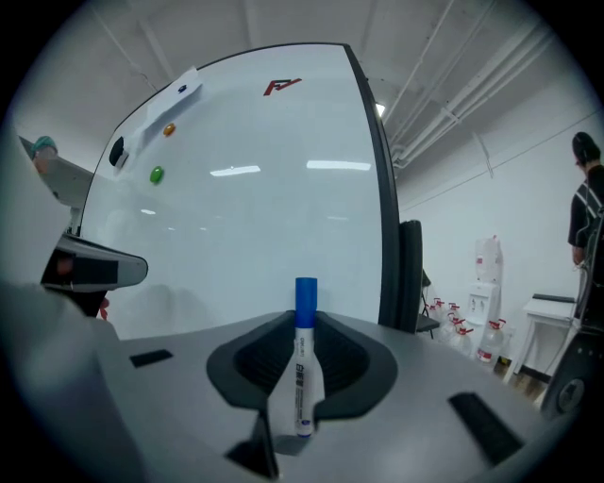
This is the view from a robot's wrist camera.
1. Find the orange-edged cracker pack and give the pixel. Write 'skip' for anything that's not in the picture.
skip
2. what is distance of the point at <332, 158> to the camera
Answer in cm.
14.9 cm.
3. Let me check the distance from the point at <262, 218> to the point at <235, 152>. Answer in cm.
10.4 cm.
